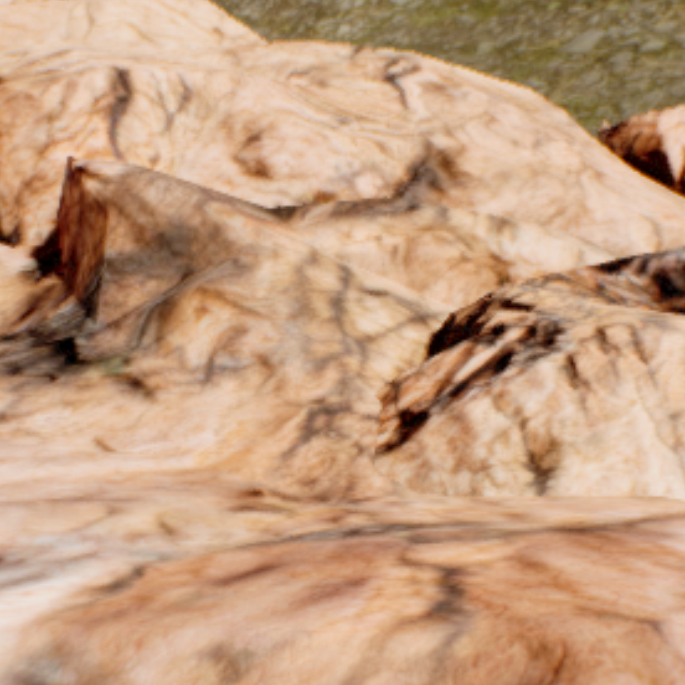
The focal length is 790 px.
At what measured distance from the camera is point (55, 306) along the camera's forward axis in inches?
445

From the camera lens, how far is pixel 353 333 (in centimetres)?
911

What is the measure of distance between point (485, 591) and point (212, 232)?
8887 mm

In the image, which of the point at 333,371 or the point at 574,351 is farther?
the point at 333,371

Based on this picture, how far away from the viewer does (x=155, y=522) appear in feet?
17.4

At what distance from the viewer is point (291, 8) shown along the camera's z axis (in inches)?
1285

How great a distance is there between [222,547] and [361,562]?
1.35m

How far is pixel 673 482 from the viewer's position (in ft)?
19.0

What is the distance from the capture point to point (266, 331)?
8.69m

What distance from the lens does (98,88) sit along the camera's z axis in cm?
1443

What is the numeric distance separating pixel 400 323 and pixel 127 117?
291 inches

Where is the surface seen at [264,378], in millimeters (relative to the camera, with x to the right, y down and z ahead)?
(-830, 412, 8218)

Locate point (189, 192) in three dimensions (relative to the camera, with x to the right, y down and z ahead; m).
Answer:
(-2.25, -2.12, 11.69)

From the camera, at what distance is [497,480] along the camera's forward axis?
607 centimetres

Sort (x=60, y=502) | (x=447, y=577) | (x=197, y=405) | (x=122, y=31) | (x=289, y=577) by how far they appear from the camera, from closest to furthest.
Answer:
(x=447, y=577) < (x=289, y=577) < (x=60, y=502) < (x=197, y=405) < (x=122, y=31)

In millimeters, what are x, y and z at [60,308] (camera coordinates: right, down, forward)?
(-4011, -424, 11163)

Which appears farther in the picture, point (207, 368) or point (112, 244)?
point (112, 244)

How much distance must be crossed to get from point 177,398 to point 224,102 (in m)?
8.68

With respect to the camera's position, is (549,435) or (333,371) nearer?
(549,435)

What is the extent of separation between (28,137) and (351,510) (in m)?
11.6

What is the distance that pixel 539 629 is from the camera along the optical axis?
2448 mm

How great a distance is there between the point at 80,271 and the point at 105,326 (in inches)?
71.9

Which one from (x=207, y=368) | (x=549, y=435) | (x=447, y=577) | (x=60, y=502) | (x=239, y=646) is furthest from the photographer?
(x=207, y=368)
